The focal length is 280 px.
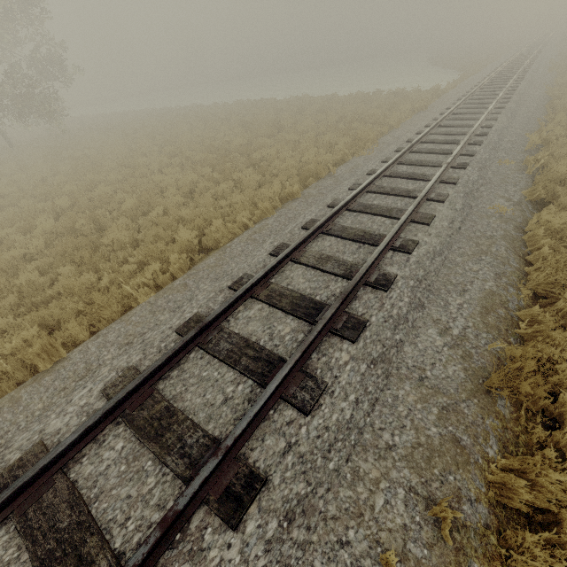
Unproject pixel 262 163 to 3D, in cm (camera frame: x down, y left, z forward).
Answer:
(-514, 89, 1215)

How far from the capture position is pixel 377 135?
13.6m

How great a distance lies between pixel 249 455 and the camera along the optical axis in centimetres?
301

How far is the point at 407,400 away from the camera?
135 inches

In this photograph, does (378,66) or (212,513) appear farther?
(378,66)

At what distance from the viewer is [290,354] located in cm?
395

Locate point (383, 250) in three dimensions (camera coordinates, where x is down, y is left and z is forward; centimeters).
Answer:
(-64, -191, 543)

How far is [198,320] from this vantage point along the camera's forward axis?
4621mm

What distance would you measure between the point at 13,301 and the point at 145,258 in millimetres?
2873

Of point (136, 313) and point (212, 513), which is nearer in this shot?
point (212, 513)

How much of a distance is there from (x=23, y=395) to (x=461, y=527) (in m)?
5.68

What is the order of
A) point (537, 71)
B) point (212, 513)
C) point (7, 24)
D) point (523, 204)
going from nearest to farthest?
point (212, 513), point (523, 204), point (7, 24), point (537, 71)

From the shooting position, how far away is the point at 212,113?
82.8 ft

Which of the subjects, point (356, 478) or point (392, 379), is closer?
point (356, 478)

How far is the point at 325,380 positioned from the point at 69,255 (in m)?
7.94

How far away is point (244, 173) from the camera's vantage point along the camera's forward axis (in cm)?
1141

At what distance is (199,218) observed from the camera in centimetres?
855

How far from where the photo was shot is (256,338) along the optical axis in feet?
13.9

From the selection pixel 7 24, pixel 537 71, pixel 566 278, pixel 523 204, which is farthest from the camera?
pixel 537 71

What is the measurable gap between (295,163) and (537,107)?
12117mm

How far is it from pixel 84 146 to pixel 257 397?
24.5 metres

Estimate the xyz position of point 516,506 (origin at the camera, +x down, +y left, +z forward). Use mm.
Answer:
(2146, -2248, 2730)
